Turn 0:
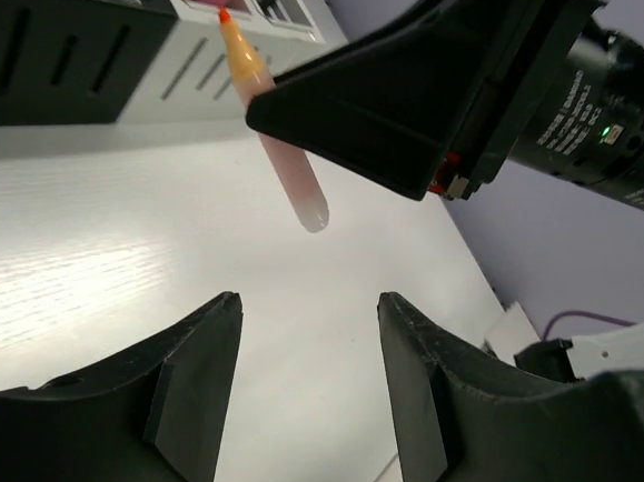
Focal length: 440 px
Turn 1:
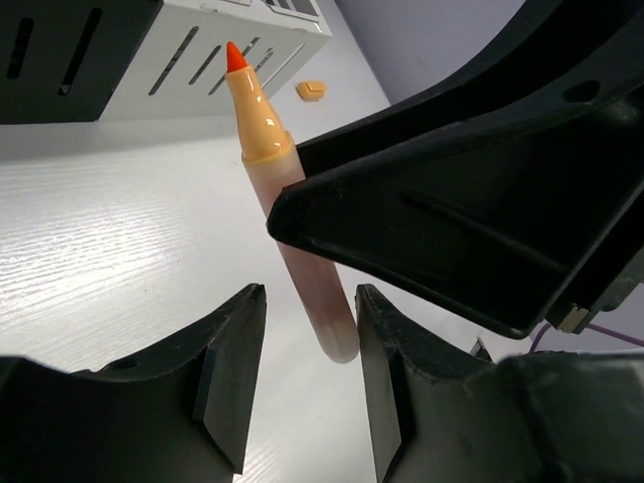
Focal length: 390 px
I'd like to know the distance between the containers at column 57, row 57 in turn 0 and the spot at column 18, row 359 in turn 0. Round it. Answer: ~8 inches
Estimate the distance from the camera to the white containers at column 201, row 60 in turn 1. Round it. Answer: ~12 inches
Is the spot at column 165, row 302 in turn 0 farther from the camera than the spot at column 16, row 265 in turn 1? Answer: yes
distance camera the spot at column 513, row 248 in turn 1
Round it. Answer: ~4 inches
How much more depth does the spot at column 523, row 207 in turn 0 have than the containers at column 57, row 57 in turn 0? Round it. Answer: ~19 inches
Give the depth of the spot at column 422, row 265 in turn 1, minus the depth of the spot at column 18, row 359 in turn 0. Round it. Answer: -6 inches
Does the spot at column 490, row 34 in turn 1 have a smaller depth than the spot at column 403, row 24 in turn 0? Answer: no
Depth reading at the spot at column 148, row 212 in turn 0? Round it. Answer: ~14 inches
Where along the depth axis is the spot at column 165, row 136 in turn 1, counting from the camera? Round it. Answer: ~14 inches
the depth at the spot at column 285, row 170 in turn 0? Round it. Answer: ~8 inches
